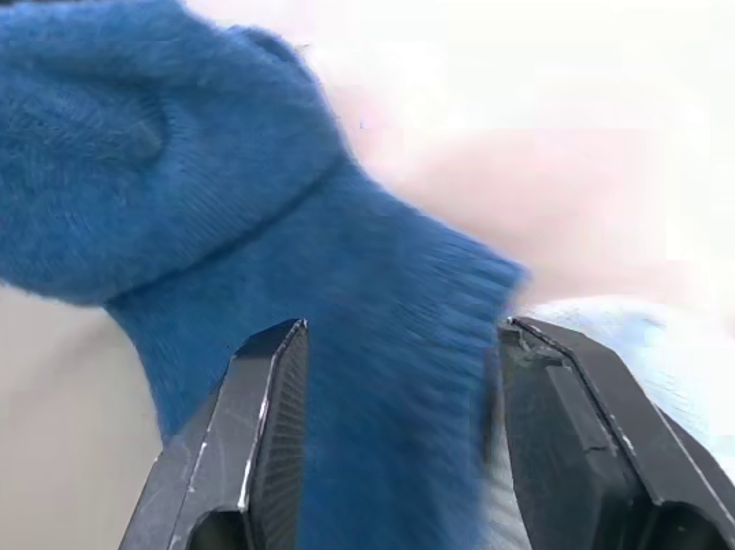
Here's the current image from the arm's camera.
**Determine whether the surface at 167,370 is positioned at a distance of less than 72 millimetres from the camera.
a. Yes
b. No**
b

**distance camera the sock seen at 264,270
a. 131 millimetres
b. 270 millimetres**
a

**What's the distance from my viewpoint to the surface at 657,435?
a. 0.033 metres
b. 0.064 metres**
b

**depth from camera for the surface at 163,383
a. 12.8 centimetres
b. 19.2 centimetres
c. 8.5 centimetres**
a

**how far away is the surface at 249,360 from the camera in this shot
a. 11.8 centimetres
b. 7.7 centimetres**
b

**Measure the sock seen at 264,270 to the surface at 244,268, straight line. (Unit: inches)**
0.2 inches

